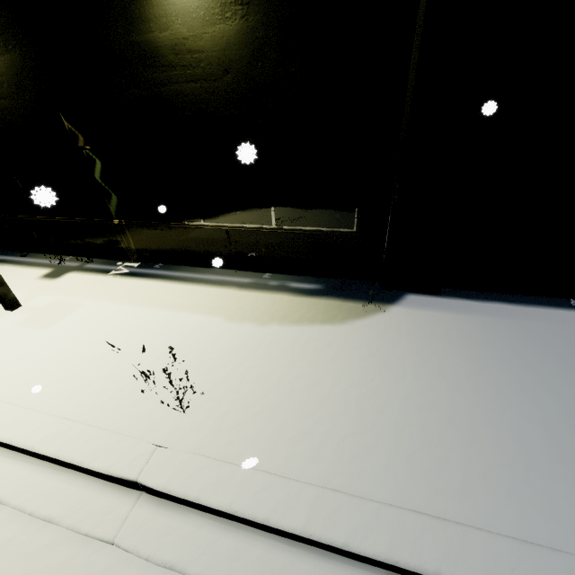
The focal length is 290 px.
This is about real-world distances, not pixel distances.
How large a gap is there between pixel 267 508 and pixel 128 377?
241cm

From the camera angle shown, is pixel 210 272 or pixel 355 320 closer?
pixel 355 320

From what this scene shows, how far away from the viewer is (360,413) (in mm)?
3117

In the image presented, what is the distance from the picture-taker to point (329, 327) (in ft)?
14.2

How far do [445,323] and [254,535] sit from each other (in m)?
3.55

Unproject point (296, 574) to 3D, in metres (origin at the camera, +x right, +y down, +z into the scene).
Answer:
(0.07, 2.21, 2.21)

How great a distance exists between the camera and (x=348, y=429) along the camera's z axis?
2980 mm

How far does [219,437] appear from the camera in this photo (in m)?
2.98

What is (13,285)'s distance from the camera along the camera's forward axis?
6.01 metres

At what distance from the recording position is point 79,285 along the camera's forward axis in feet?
19.2

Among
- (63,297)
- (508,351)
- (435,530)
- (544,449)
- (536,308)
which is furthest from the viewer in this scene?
(63,297)

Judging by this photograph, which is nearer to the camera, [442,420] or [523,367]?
[442,420]

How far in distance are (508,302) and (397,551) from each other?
4.09 meters

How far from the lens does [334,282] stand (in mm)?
5414

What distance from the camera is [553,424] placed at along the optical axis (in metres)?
2.90

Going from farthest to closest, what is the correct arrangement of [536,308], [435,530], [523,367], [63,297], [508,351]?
1. [63,297]
2. [536,308]
3. [508,351]
4. [523,367]
5. [435,530]

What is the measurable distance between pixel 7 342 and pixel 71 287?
1.61 meters

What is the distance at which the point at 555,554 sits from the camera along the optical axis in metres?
2.07

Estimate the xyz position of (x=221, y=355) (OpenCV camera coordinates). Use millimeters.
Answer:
(-911, 935, 3965)

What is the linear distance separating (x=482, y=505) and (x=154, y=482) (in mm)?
2837

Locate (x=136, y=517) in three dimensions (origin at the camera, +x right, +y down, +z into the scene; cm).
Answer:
(-136, 207, 259)

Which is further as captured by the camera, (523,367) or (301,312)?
(301,312)

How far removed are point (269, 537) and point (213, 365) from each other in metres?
1.95
